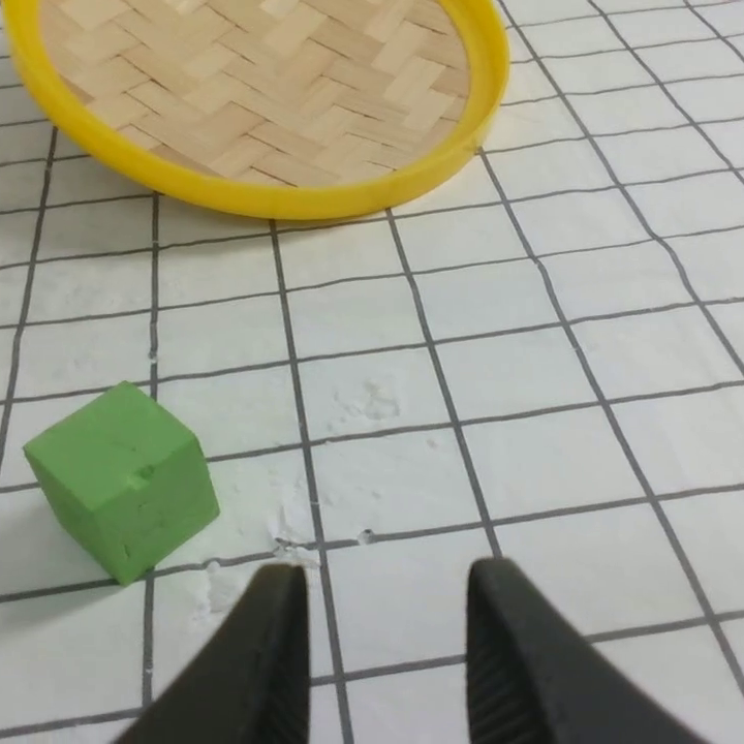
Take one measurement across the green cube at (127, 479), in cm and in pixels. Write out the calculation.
Actual span ~ 4.7 cm
Edge pixels: (77, 411), (177, 547)
Apparent span = sqrt((177 - 77)**2 + (547 - 411)**2) = 169 px
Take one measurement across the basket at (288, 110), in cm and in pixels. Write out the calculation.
Actual span ~ 19.0 cm
Edge pixels: (44, 109), (495, 109)
Apparent span = 495 - 44 = 451 px
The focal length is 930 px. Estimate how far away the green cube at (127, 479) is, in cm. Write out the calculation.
Depth = focal length * actual span / apparent span = 930 * 4.7 / 169 = 25.9 cm
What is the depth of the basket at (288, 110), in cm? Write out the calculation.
Depth = focal length * actual span / apparent span = 930 * 19.0 / 451 = 39.2 cm
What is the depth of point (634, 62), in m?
0.460
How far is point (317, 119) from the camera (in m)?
0.415
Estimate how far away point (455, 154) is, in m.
0.389
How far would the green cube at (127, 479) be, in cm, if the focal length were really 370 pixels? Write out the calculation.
Depth = focal length * actual span / apparent span = 370 * 4.7 / 169 = 10.3 cm
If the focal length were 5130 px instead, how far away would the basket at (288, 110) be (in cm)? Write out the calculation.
Depth = focal length * actual span / apparent span = 5130 * 19.0 / 451 = 216.1 cm
